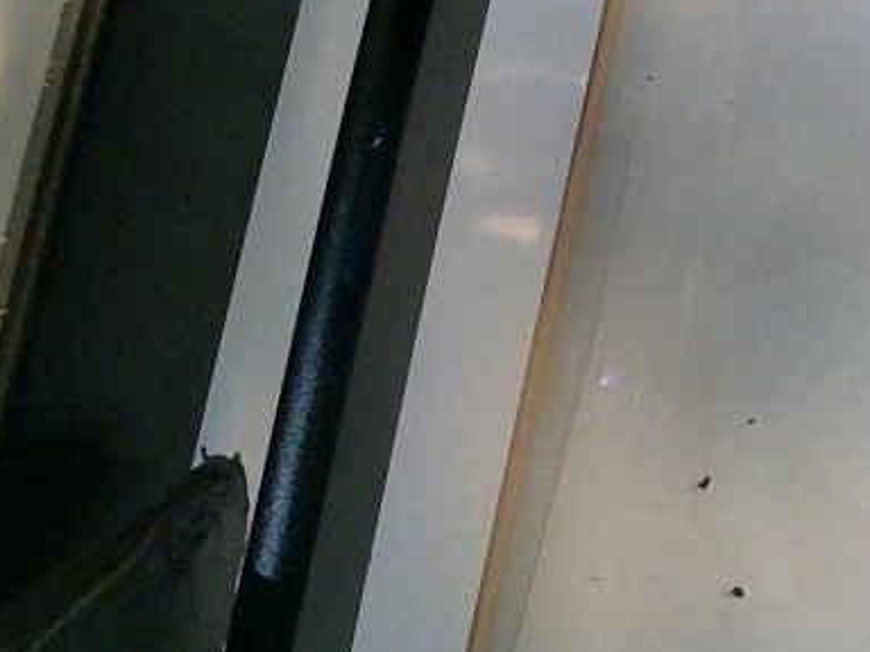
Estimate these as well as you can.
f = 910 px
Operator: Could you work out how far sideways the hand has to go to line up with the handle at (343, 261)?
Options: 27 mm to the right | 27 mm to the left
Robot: 27 mm to the left
